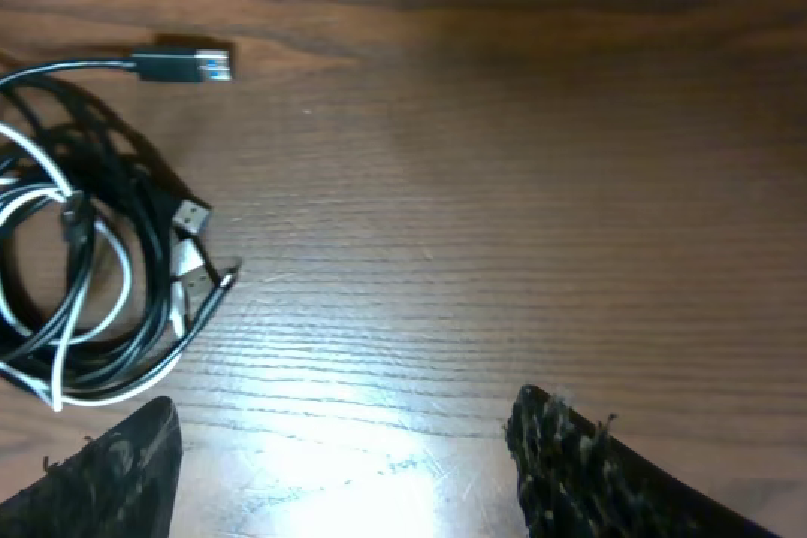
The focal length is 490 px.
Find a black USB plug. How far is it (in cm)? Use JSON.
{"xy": [163, 65], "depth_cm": 20.7}
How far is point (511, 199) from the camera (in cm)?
20.5
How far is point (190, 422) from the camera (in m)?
0.24
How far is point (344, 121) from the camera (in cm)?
20.7
